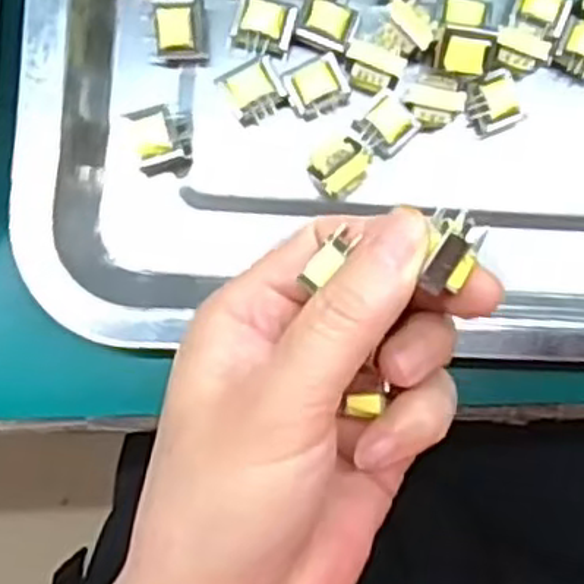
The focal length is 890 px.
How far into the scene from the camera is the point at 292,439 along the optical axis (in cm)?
21.5

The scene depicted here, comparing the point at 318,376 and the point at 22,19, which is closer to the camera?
the point at 318,376

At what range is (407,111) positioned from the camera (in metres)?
0.307

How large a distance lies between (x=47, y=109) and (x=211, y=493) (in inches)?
5.92

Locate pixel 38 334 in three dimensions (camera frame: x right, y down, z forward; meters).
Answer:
(-0.084, 0.014, 0.316)

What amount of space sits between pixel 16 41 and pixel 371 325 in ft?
0.537

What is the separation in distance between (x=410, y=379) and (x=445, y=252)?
3.7cm

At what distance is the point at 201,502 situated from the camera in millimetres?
220

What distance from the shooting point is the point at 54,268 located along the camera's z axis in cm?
30.2

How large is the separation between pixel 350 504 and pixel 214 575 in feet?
0.156

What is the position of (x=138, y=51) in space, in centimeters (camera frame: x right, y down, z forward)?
(-5.3, -8.5, 32.4)

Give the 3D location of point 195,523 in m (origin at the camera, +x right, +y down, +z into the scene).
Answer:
(-0.022, 0.055, 0.220)

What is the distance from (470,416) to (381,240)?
12.8 centimetres

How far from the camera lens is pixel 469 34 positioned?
0.969 feet

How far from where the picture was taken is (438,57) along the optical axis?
0.976 ft

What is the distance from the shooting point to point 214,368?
23.8 centimetres

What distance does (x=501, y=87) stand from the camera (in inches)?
12.12

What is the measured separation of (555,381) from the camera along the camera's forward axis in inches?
13.22

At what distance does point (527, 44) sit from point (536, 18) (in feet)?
0.036
